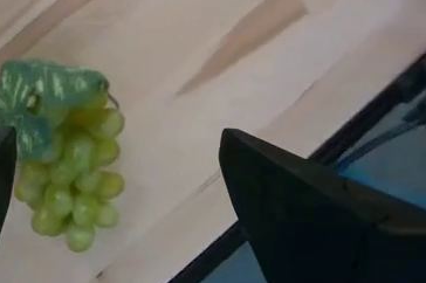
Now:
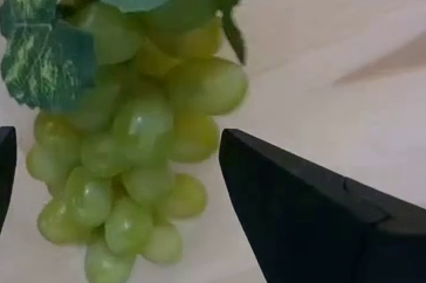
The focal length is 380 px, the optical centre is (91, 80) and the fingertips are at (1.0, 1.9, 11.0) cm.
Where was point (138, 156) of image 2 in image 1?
[81, 168]
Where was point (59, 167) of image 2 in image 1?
[38, 189]
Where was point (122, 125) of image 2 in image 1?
[69, 154]
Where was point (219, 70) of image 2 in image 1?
[108, 116]
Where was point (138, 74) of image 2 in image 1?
[70, 126]
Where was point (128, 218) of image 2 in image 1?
[83, 204]
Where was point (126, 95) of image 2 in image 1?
[67, 138]
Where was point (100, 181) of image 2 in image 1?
[63, 188]
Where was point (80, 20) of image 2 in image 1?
[37, 111]
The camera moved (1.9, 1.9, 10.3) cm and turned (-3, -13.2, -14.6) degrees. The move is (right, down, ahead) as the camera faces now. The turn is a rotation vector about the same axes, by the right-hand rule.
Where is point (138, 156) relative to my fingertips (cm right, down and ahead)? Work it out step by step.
In image 1: (81, 168)
Lens distortion: small
With the camera's turn undone = (81, 168) rotated by (3, 13.2, 14.6) degrees = (149, 154)
Parallax in x = 149 − 138 = 11 px
Pixels from centre = 149 − 91 = 58 px
Depth = (focal length × move right − pixels from centre × move ahead) / parallax = (380 × 1.9 − 58 × 10.3) / 11 = (722 − 597.4) / 11 = 124.6 / 11 = 11.3 cm
Right of the camera = (x − centre x) × depth / focal length = (138 − 91) × 11.3 / 380 = 1.4 cm
Down from the camera = (y − centre y) × depth / focal length = (156 − 80) × 11.3 / 380 = 2.3 cm
From the fingertips = (right, down, depth) − fingertips = (1.4, 2.3, 11.3) − (1.0, 1.9, 11.0) = (0.4, 0.4, 0.3) cm
Between the fingers? yes
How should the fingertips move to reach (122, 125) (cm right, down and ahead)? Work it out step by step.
In image 1: (69, 154)
Lens distortion: small
With the camera's turn undone = (69, 154) rotated by (3, 13.2, 14.6) degrees = (141, 137)
Parallax in x = 141 − 122 = 19 px
Pixels from centre = 141 − 91 = 50 px
Depth = (focal length × move right − pixels from centre × move ahead) / parallax = (380 × 1.9 − 50 × 10.3) / 19 = (722 − 515) / 19 = 207 / 19 = 10.9 cm
Right of the camera = (x − centre x) × depth / focal length = (122 − 91) × 10.9 / 380 = 0.9 cm
Down from the camera = (y − centre y) × depth / focal length = (125 − 80) × 10.9 / 380 = 1.3 cm
From the fingertips = (right, down, depth) − fingertips = (0.9, 1.3, 10.9) − (1.0, 1.9, 11.0) = (-0.1, -0.6, -0.1) cm
Between the fingers? yes
